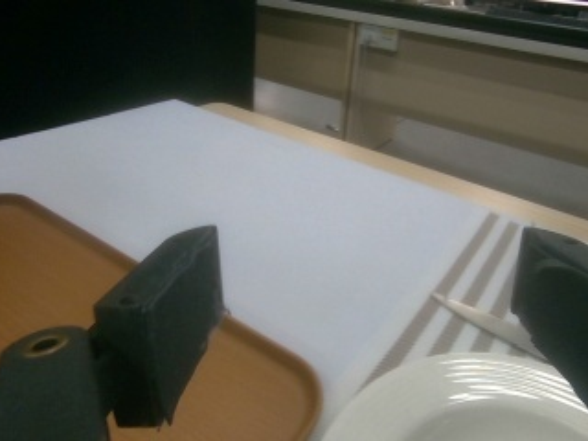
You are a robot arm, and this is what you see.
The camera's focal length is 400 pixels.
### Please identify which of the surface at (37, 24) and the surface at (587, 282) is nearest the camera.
the surface at (587, 282)

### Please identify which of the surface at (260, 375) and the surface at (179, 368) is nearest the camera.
the surface at (179, 368)

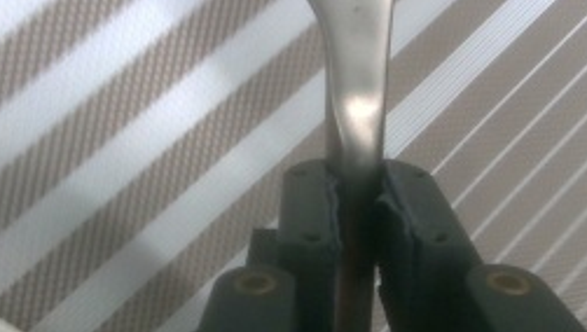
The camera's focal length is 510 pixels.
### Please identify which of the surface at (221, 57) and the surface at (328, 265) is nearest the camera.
the surface at (328, 265)

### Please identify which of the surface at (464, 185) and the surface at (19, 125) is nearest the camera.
the surface at (19, 125)

